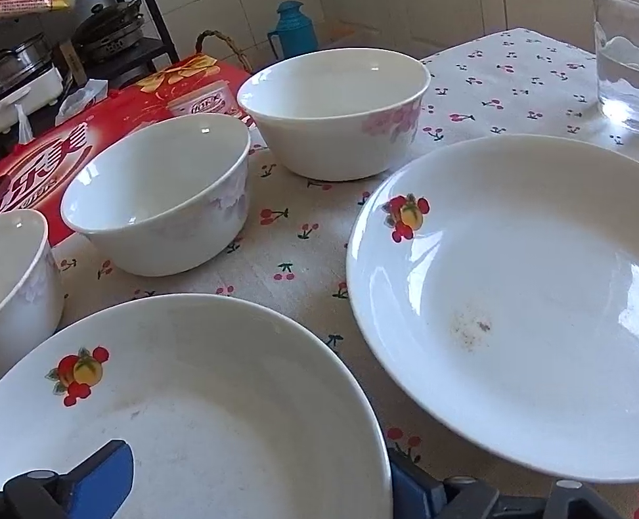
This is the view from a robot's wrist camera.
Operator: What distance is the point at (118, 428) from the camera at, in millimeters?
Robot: ~169 mm
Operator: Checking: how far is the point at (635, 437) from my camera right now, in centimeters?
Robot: ~14.6 cm
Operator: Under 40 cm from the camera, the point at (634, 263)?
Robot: yes
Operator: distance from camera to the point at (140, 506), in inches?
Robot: ~5.7 in
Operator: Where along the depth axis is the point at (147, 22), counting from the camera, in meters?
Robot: ~1.373 m
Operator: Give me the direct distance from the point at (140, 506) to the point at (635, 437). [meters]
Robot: ~0.183 m
